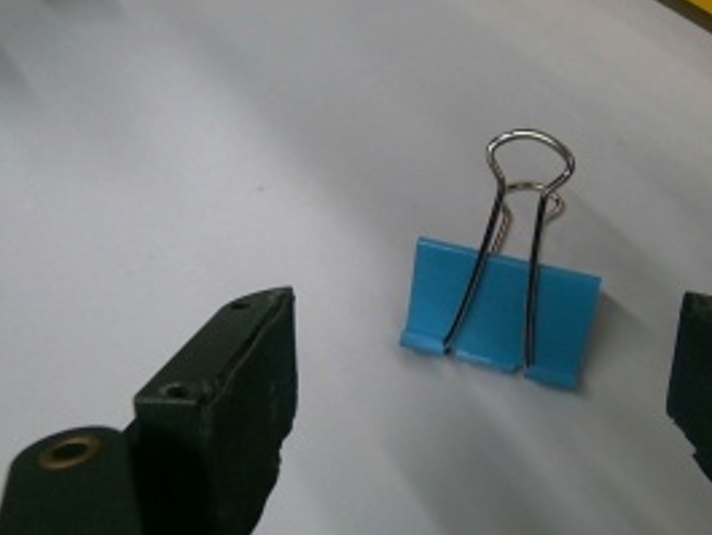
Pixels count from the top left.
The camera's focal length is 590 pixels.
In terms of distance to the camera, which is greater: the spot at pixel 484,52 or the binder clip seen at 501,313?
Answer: spot at pixel 484,52
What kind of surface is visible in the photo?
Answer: A plain, smooth, light grey or white surface
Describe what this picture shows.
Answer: A blue binder clip with silver wire handles lies on a plain pale surface between the two dark jaws of a gripper, with a bit of something yellow in the top right corner.
